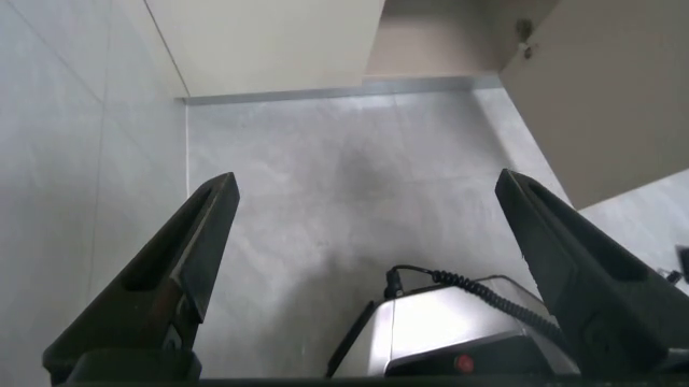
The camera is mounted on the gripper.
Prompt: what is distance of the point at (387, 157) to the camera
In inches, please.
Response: about 37.4 inches

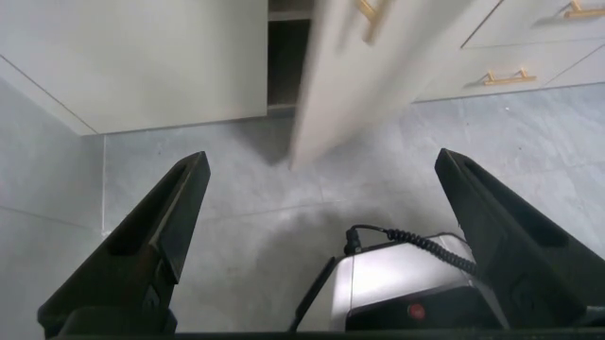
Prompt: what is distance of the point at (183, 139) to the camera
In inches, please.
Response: about 33.8 inches

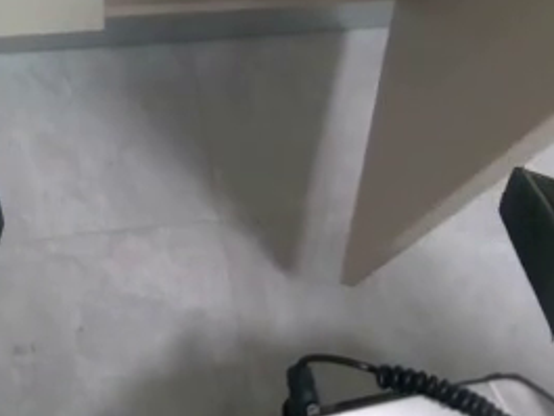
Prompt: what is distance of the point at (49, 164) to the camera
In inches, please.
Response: about 34.2 inches

